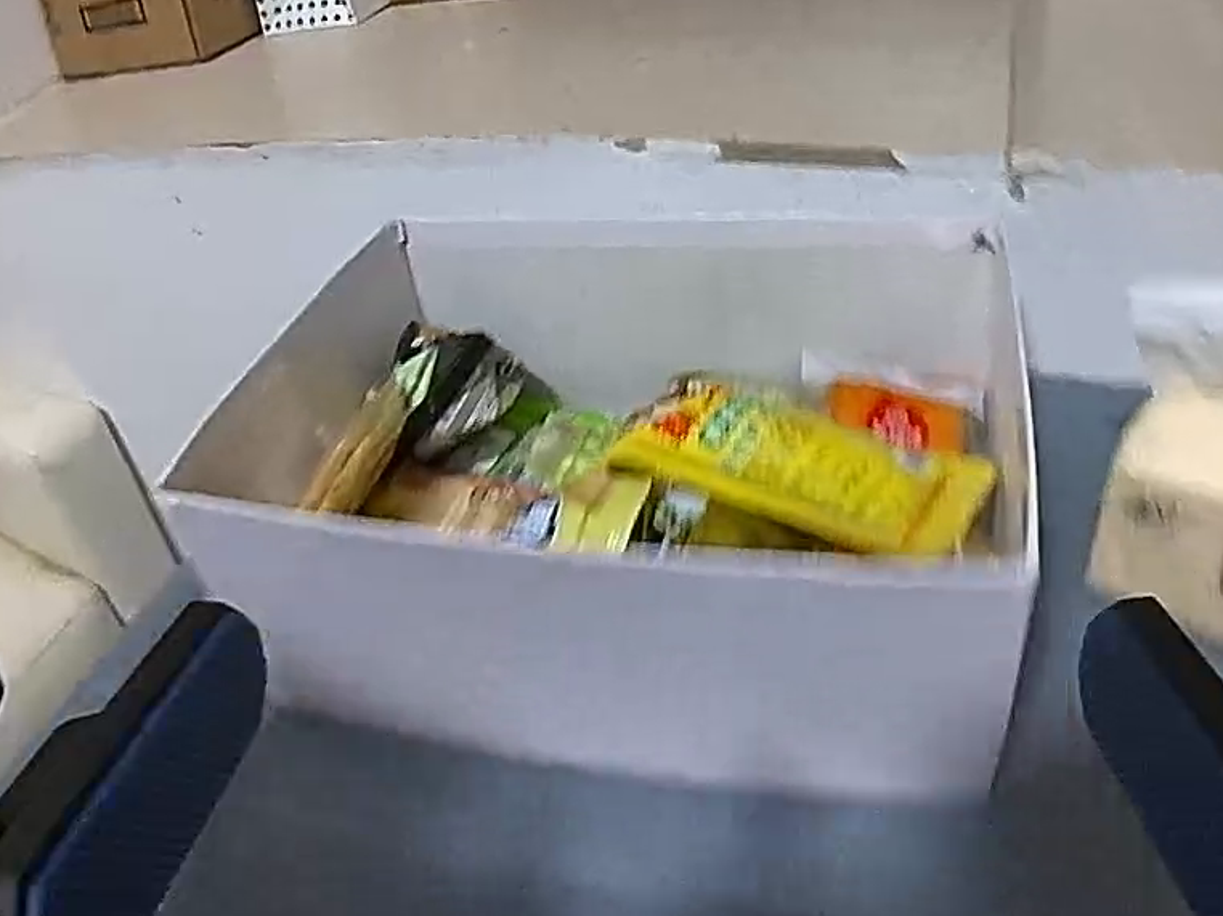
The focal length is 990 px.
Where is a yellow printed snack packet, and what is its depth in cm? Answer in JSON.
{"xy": [756, 451], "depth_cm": 33.5}
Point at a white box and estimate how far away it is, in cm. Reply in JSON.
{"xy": [819, 676], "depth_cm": 27.3}
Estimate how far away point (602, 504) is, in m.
0.339
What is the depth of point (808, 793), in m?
0.313
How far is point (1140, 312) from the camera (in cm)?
32.6
